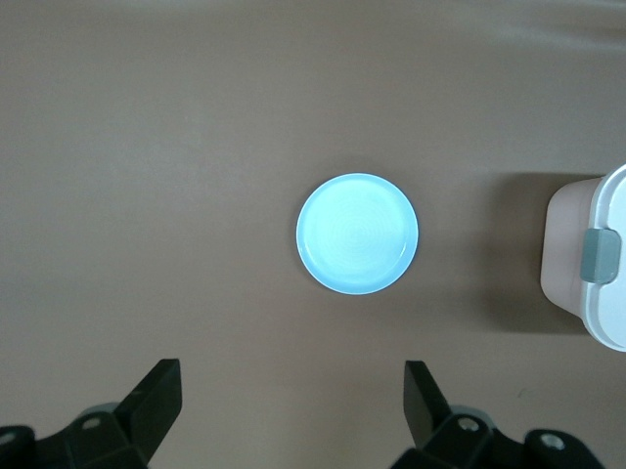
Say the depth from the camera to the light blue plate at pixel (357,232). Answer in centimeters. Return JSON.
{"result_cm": 59.3}
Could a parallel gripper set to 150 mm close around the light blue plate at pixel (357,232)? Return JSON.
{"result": false}
